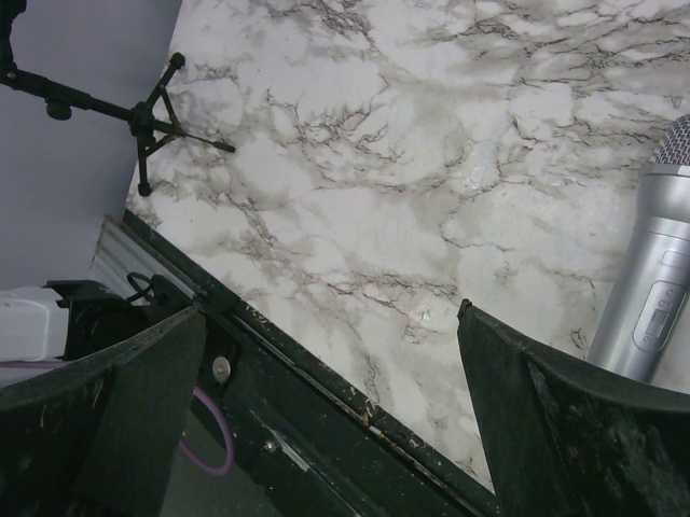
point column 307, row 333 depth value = 15.8in
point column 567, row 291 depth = 10.7in
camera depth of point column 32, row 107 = 21.8in
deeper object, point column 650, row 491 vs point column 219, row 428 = Point column 219, row 428
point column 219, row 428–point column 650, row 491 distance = 18.5in
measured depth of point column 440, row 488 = 12.4in
